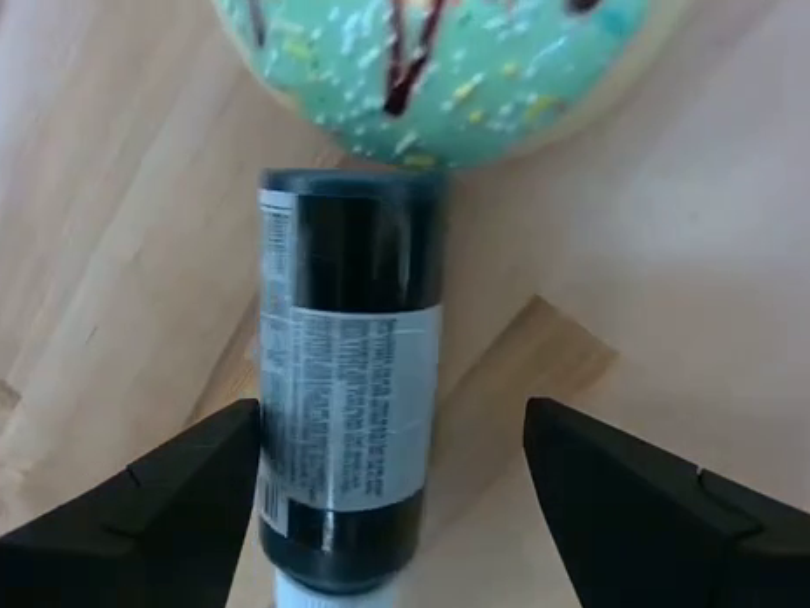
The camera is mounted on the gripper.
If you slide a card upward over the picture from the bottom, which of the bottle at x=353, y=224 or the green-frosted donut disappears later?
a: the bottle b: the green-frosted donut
b
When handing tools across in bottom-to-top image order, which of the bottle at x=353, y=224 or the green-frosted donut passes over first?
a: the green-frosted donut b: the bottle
b
